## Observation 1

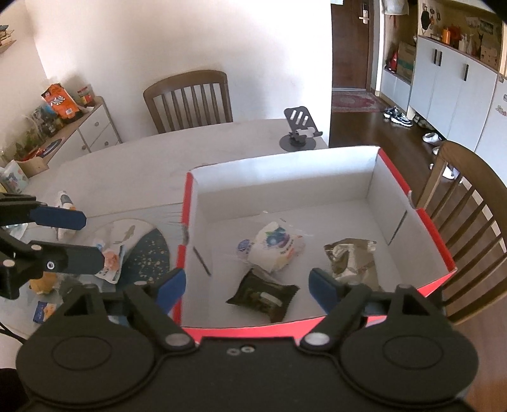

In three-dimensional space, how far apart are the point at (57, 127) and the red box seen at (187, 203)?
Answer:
1.228 m.
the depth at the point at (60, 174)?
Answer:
0.605 m.
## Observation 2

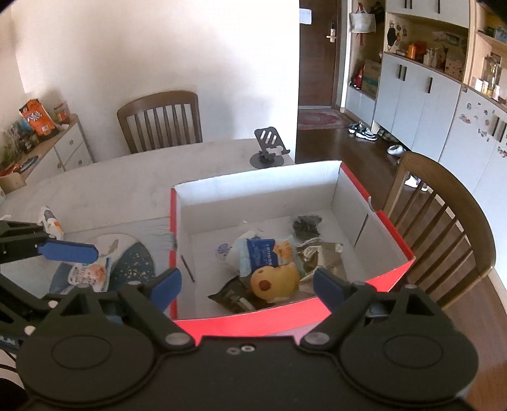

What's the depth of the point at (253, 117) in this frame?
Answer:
1.259 m.
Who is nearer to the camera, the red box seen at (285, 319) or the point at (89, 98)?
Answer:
The red box seen at (285, 319).
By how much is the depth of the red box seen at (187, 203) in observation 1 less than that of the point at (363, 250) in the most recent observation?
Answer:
0.063 m.
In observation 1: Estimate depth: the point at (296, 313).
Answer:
0.268 m.
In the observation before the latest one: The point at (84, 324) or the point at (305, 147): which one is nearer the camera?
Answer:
The point at (84, 324).
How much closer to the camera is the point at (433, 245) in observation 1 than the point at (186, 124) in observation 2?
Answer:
0.971 m.
